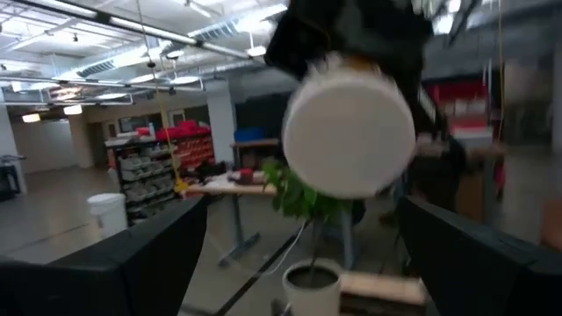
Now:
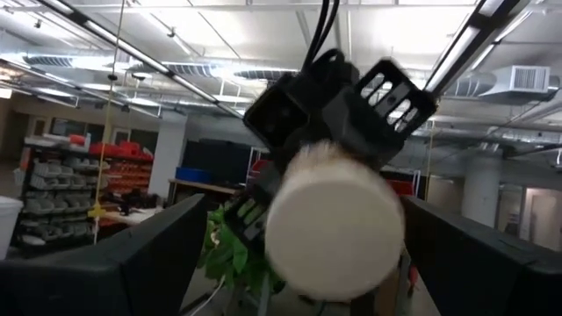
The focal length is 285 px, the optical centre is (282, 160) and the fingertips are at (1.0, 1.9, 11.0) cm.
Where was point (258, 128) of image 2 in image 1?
[283, 63]
